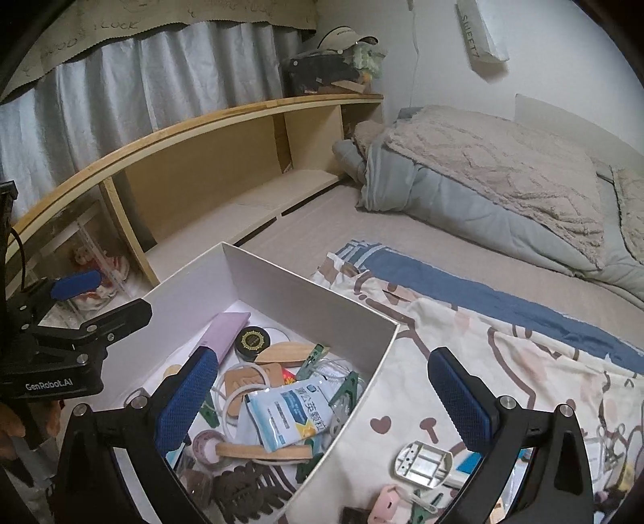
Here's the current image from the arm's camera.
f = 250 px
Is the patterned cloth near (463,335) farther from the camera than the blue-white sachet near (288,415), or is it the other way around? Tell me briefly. The patterned cloth, by depth.
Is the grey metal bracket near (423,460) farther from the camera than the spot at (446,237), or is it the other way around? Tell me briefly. The spot at (446,237), by depth.
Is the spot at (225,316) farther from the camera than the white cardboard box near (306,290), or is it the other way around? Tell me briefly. The spot at (225,316), by depth.
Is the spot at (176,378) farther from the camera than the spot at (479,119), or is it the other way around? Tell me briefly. The spot at (479,119), by depth.
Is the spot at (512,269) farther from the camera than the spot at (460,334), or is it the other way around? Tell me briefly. The spot at (512,269), by depth.
